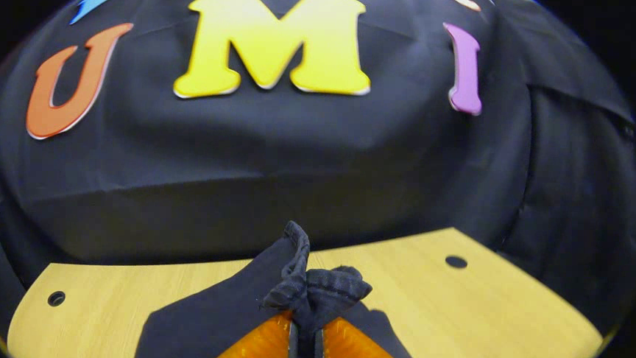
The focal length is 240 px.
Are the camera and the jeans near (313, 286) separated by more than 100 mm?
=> Yes
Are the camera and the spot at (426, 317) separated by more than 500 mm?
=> No
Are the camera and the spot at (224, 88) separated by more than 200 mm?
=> Yes
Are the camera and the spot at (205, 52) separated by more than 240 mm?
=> Yes
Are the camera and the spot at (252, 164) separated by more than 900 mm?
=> No
